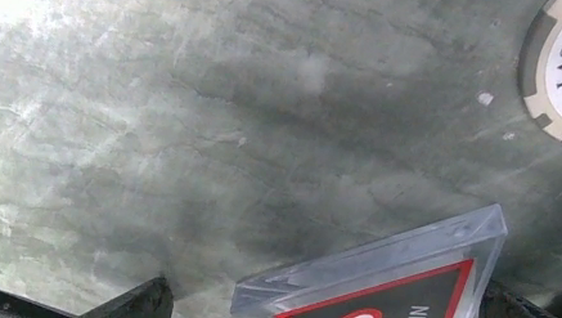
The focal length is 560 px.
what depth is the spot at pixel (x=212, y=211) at 5.3 in
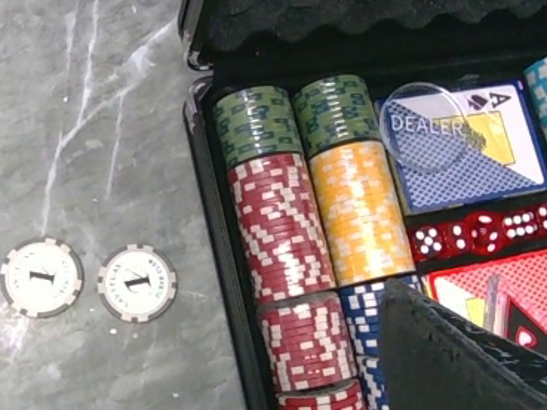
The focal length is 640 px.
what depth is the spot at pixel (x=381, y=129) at 13.7 in
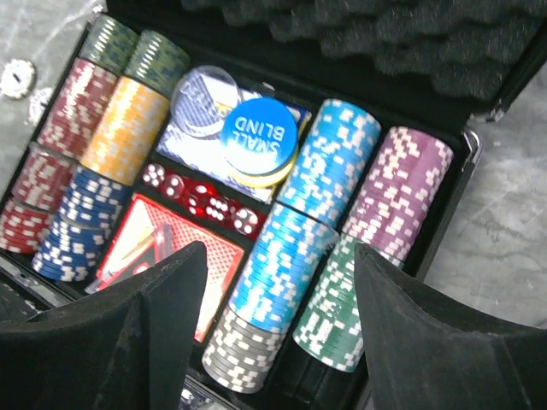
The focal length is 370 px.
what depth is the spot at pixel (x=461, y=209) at 9.0 in
